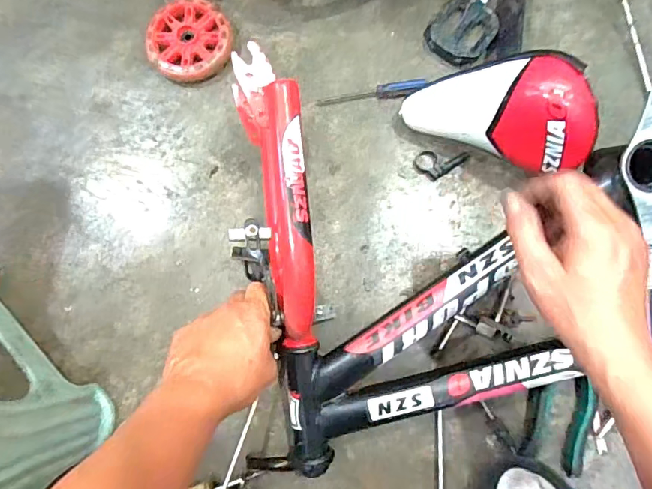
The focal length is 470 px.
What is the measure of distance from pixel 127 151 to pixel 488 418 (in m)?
0.50

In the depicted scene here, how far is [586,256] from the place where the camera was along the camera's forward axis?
0.31 metres

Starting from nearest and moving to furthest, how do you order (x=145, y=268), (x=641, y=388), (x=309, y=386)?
(x=641, y=388), (x=309, y=386), (x=145, y=268)

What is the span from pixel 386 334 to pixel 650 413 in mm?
210

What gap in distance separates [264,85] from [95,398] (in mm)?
362

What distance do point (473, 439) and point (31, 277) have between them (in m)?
0.52

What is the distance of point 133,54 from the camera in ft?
1.86

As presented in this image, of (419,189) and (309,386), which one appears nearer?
(309,386)

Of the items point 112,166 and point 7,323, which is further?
point 112,166

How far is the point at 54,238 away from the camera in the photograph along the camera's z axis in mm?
538

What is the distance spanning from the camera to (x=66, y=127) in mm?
559

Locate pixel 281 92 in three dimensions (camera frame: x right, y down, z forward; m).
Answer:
(-0.038, -0.129, 0.396)

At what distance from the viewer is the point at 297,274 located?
40.1 centimetres

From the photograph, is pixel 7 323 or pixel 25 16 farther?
pixel 25 16

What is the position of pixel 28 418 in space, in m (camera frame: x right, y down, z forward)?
(-0.256, 0.149, 0.404)

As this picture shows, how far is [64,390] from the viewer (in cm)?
46.1

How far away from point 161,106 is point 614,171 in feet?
1.60

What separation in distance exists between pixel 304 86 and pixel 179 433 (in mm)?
409

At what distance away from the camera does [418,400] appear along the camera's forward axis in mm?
452

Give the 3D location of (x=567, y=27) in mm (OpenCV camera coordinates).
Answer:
(287, -259, 558)

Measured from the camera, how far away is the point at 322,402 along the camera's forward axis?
0.46 meters

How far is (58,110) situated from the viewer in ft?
1.84

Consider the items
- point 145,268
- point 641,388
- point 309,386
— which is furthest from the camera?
point 145,268
